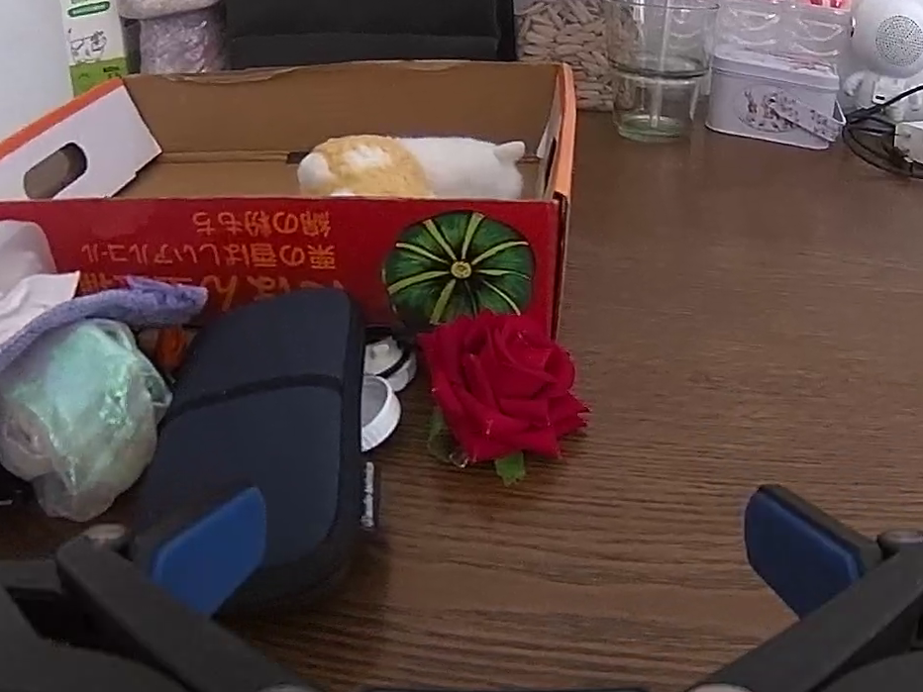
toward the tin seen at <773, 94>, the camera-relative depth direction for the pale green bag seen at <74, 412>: farther
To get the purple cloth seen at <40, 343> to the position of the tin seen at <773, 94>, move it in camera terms 0.364 metres right, 0.186 metres up and 0.340 metres forward.
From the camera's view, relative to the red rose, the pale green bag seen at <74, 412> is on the left.
